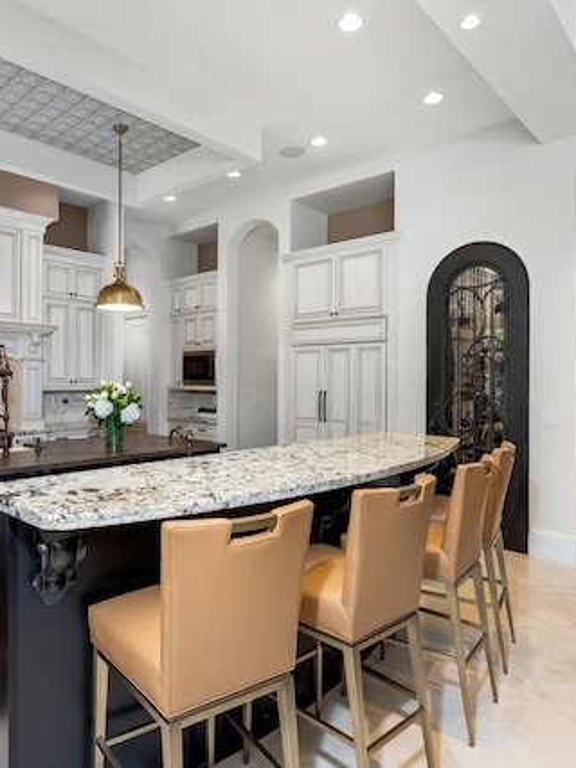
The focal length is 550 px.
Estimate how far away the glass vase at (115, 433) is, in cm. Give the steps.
Edges: (113, 414), (116, 451)
Physical size ≈ 27.5 cm
Size in pixels = √((116 − 113)² + (451 − 414)²) = 37 px
Distance = focal length × physical size / size in pixels = 550 × 27.5 / 37 = 408.8 cm
